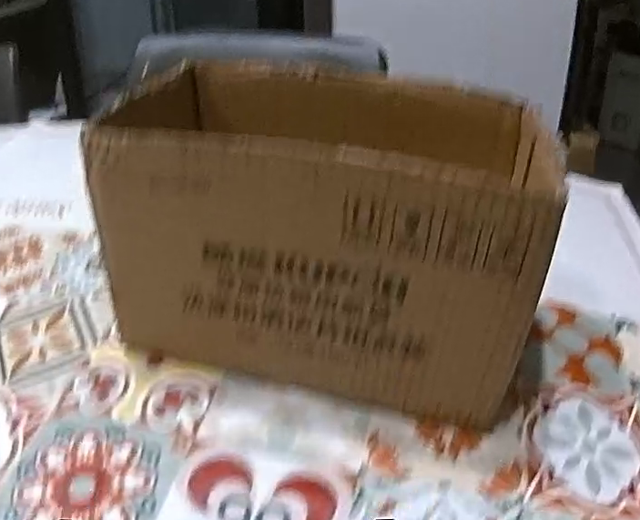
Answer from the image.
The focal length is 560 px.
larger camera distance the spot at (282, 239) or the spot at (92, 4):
spot at (92, 4)
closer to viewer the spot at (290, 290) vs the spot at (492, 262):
spot at (492, 262)
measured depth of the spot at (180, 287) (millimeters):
296
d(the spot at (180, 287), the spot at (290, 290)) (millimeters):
63
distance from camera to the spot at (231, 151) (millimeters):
242
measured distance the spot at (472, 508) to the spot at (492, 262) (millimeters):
124
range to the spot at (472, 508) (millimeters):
259
